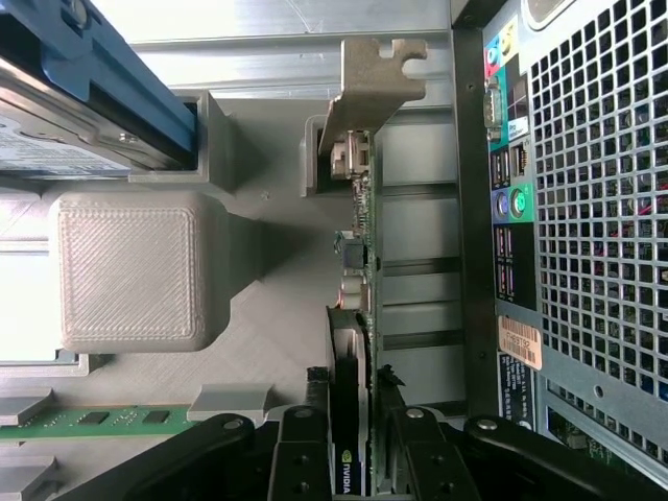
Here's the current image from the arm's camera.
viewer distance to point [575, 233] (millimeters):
140
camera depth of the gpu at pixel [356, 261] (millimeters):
141
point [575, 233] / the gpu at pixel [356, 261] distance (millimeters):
76
